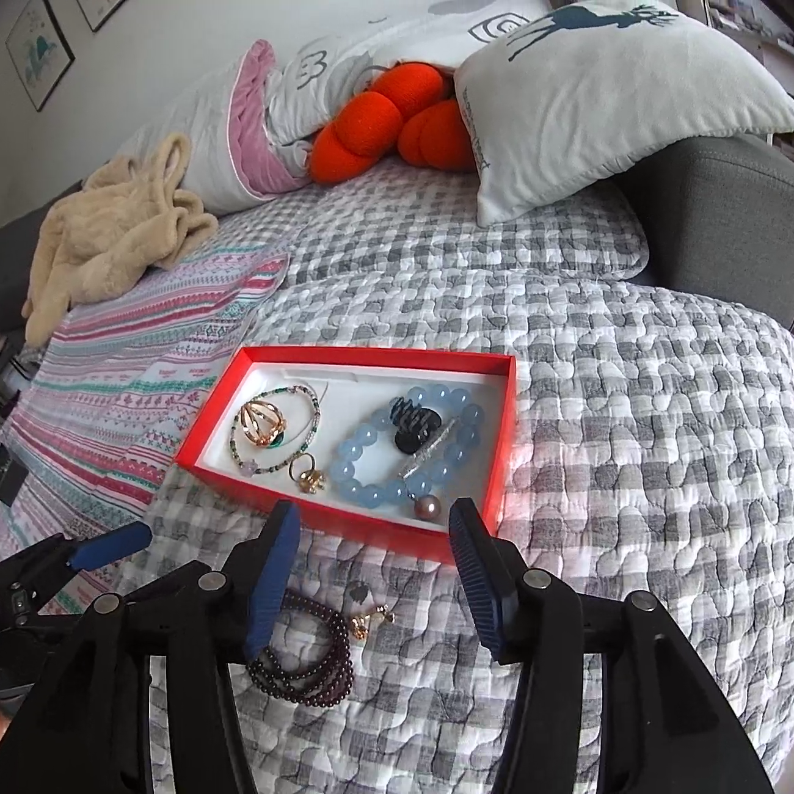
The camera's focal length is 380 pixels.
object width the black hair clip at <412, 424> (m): 0.02
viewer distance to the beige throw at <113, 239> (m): 0.74
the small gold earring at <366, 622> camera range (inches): 7
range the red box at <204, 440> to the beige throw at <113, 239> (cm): 93
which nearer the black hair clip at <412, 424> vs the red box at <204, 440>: black hair clip
